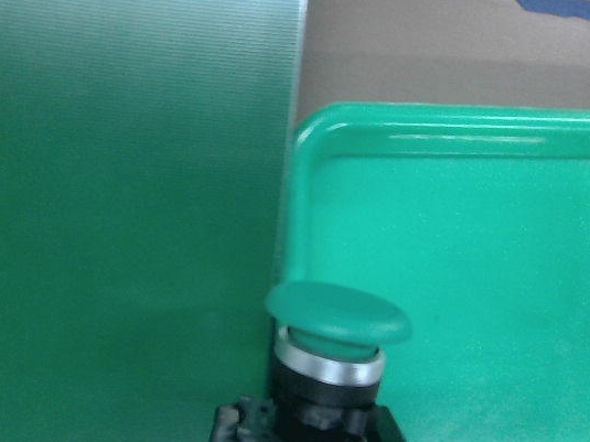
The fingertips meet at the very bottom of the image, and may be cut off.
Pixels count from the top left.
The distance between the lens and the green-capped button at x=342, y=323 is 0.149 meters.
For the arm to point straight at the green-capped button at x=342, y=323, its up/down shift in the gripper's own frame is 0.038 meters up.
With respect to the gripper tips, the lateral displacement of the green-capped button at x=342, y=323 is 0.011 meters right.
